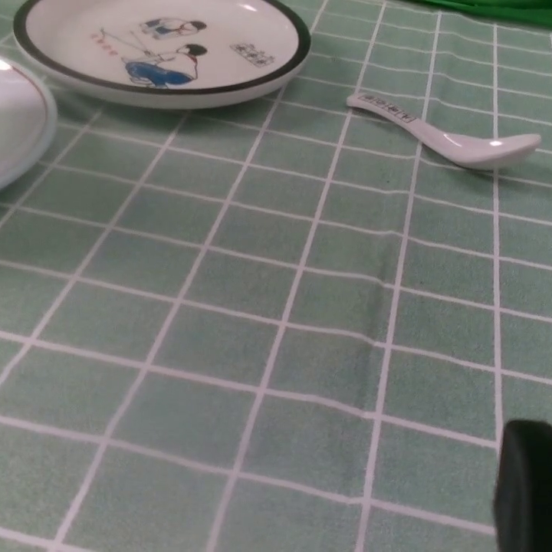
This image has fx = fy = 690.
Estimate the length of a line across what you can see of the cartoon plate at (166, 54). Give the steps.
True span ≈ 17.2 cm
Opposite edges: (25, 54), (307, 54)
Span in the image = 307 - 25 = 282 px
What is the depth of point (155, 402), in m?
0.270
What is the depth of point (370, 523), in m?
0.244
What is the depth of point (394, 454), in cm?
26.6
